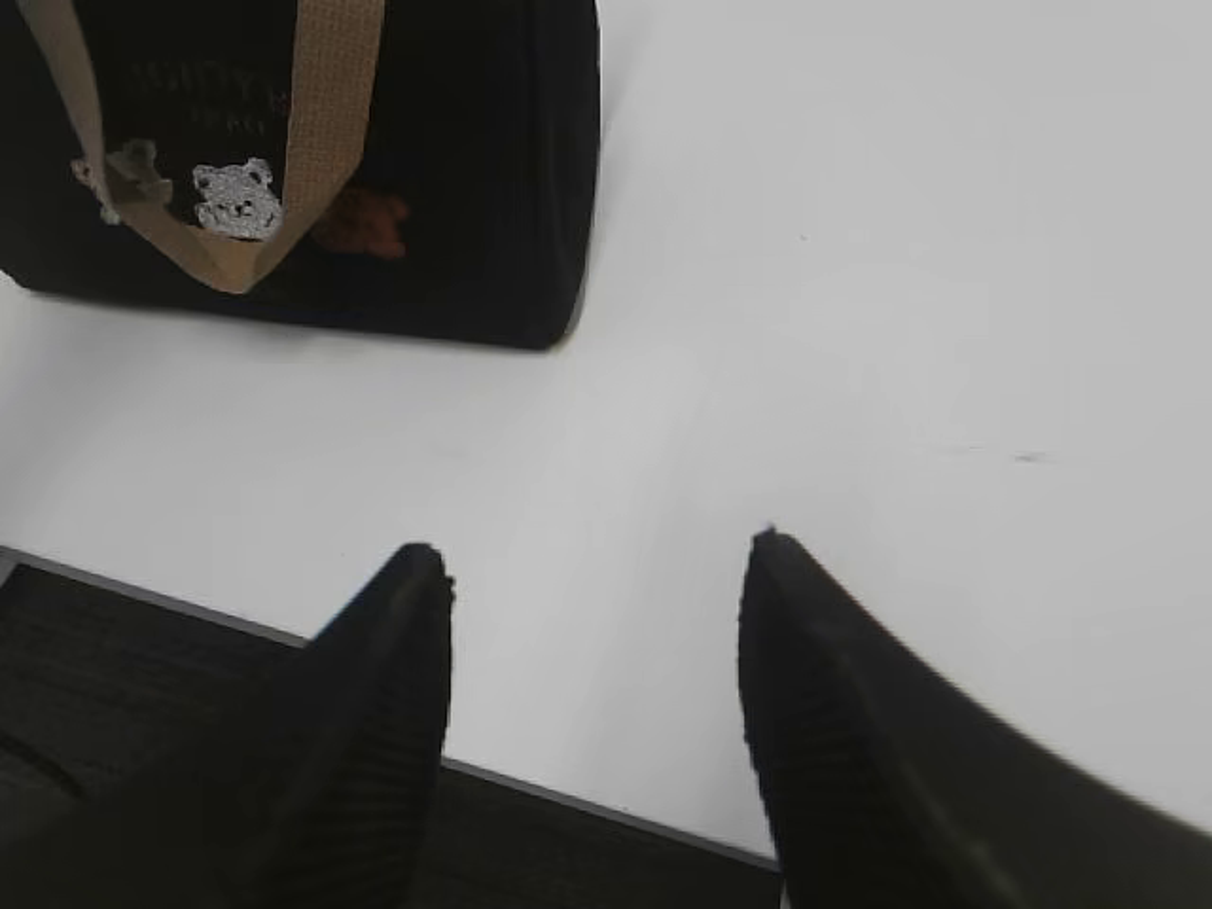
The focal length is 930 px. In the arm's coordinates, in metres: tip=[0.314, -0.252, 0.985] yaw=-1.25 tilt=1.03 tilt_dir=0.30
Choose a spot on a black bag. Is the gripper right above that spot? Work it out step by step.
Black bag: at (474, 171)
Where the gripper would land: (574, 878)
Gap right in the image ~ -0.039 m
Gap up in the image ~ 0.222 m
Image right, in the arm's axes = (cos(yaw), sin(yaw)) = (cos(-1.25), sin(-1.25)) = (0.315, -0.949)
Image up, in the arm's axes = (-sin(yaw), cos(yaw)) = (0.949, 0.315)
Move = gap right * image right + gap up * image up = -0.039 * (0.315, -0.949) + 0.222 * (0.949, 0.315) = (0.198, 0.107) m
Target = tip + move = (0.314, -0.252) + (0.198, 0.107) = (0.512, -0.145) m
Distance to move = sqrt(0.198**2 + 0.107**2) = 0.225 m
Lined up (within 0.02 m)? 0.225 >= 0.02, so no
